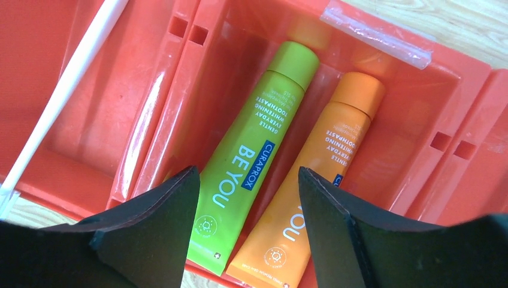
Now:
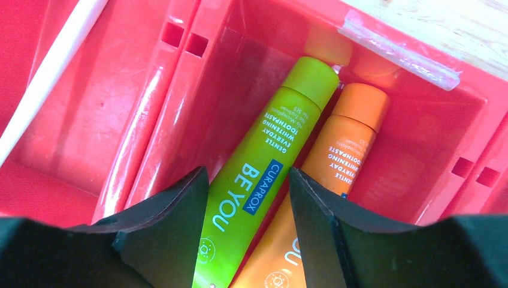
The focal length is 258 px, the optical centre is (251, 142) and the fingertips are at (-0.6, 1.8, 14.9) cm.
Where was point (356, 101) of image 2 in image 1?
[352, 88]
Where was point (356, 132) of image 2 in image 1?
[352, 117]
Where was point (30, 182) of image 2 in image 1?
[61, 166]
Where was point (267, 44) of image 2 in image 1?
[269, 39]
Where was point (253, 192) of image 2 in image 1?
[250, 171]
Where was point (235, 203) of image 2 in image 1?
[234, 181]
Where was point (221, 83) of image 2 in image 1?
[226, 74]
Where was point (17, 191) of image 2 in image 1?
[49, 174]
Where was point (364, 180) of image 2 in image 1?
[359, 163]
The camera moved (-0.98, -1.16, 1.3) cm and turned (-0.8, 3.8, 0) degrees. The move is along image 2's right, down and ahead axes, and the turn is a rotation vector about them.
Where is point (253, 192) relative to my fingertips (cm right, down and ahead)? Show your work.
Match in image 1: (250, 171)
Lens distortion: small
Corrected for the turn = (250, 171) rotated by (0.8, -3.8, 0) degrees = (233, 167)
Parallax in y = 167 - 192 = -25 px
Pixels from centre = 167 - 142 = 25 px
Depth = (focal length * move down - pixels from centre * move ahead) / parallax = (258 * (-1.16) - 25 * 1.3) / (-25) = (-299.28 - 32.5) / (-25) = -331.78 / (-25) = 13.3 cm
Right of the camera = (x - centre x) * depth / focal length = (253 - 251) * 13.3 / 258 = 0.1 cm
Down from the camera = (y - centre y) * depth / focal length = (192 - 142) * 13.3 / 258 = 2.6 cm
Offset = (right, down, depth) - fingertips = (0.1, 2.6, 13.3) - (-0.6, 1.8, 14.9) = (0.7, 0.8, -1.6) cm
Between the fingers? yes
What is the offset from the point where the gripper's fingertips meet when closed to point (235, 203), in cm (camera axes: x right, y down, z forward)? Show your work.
Match in image 1: (234, 181)
Lens distortion: small
Corrected for the turn = (234, 181) rotated by (0.8, -3.8, 0) degrees = (217, 178)
Parallax in y = 178 - 203 = -25 px
Pixels from centre = 178 - 142 = 36 px
Depth = (focal length * move down - pixels from centre * move ahead) / parallax = (258 * (-1.16) - 36 * 1.3) / (-25) = (-299.28 - 46.8) / (-25) = -346.08 / (-25) = 13.8 cm
Right of the camera = (x - centre x) * depth / focal length = (235 - 251) * 13.8 / 258 = -0.9 cm
Down from the camera = (y - centre y) * depth / focal length = (203 - 142) * 13.8 / 258 = 3.3 cm
Offset = (right, down, depth) - fingertips = (-0.9, 3.3, 13.8) - (-0.6, 1.8, 14.9) = (-0.3, 1.5, -1.1) cm
Between the fingers? yes
